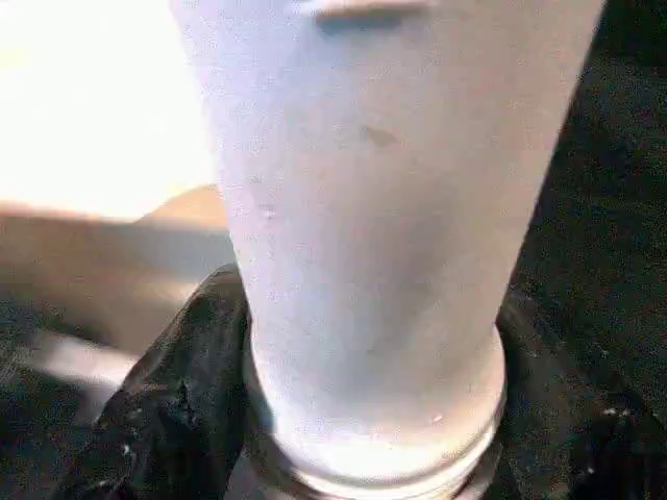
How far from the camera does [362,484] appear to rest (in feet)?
0.236

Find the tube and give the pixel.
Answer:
(365, 209)
